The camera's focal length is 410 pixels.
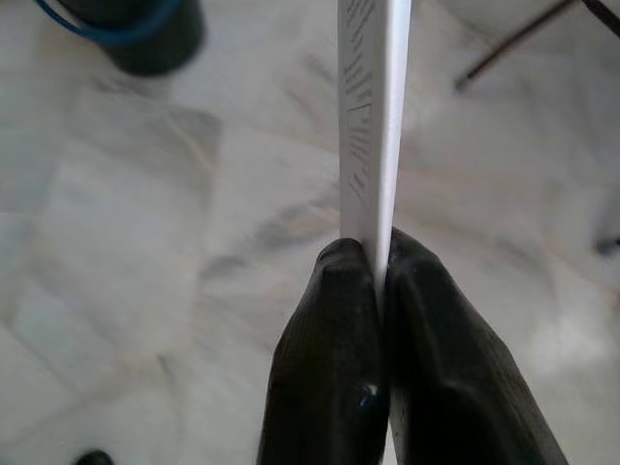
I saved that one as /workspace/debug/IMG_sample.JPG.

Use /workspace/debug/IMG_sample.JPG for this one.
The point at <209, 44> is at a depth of 885 mm.
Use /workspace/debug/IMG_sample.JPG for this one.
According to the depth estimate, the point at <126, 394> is 731 mm from the camera.
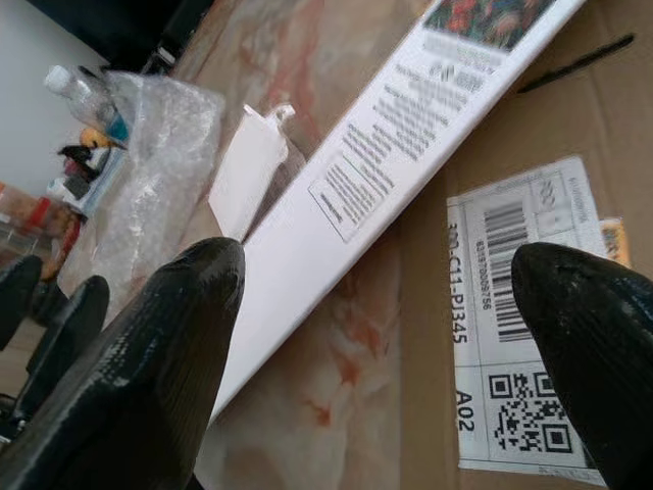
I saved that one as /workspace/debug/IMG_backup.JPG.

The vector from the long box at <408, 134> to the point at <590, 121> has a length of 63 mm.
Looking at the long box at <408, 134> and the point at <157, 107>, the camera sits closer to the long box at <408, 134>.
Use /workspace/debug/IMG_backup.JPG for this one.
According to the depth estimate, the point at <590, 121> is 143 mm from the camera.
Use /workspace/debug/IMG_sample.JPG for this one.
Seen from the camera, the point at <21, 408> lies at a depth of 752 mm.
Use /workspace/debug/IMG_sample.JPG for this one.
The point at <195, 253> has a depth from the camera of 782 mm.
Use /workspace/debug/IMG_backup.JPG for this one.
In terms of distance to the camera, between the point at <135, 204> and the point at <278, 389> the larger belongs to the point at <135, 204>.
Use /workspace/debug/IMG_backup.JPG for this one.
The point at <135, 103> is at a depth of 384 mm.
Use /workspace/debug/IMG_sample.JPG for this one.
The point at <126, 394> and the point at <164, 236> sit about 293 mm from each other.
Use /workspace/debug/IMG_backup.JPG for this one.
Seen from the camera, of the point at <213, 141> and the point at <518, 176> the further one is the point at <213, 141>.
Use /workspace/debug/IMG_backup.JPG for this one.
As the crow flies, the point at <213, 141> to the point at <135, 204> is 91 mm.
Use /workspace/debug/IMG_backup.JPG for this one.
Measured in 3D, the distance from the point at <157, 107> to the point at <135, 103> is 21 mm.
